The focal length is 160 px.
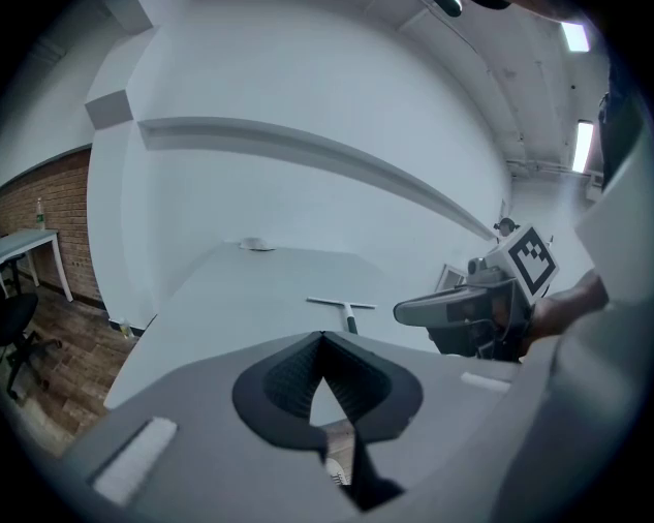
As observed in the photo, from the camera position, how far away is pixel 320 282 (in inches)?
26.35

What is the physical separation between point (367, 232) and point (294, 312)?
1020mm

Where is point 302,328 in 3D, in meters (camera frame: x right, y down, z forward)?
(-0.064, 0.174, 0.386)

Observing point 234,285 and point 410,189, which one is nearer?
point 234,285

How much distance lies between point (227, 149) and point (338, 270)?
1.014 m

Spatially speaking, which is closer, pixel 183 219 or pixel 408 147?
pixel 183 219

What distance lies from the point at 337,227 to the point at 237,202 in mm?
727

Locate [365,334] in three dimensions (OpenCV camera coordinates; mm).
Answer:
(106, 203, 406)

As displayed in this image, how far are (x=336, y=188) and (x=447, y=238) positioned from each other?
5.453ft

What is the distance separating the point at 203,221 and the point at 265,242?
17.53 inches

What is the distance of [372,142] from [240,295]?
3.853 feet

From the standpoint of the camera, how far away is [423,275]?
5.829 ft

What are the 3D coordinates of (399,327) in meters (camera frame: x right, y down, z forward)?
(0.233, 0.212, 0.459)

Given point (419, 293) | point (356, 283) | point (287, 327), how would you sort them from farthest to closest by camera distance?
point (419, 293) > point (356, 283) > point (287, 327)

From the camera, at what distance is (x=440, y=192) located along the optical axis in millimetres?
1255

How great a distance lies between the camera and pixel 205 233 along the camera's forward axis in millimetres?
859

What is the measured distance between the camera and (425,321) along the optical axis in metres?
0.148

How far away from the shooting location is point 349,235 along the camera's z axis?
1229 millimetres

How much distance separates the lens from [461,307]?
0.126 metres

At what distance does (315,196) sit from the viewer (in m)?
1.038

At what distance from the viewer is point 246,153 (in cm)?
78.8

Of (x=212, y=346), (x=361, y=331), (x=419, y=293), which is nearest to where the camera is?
(x=212, y=346)
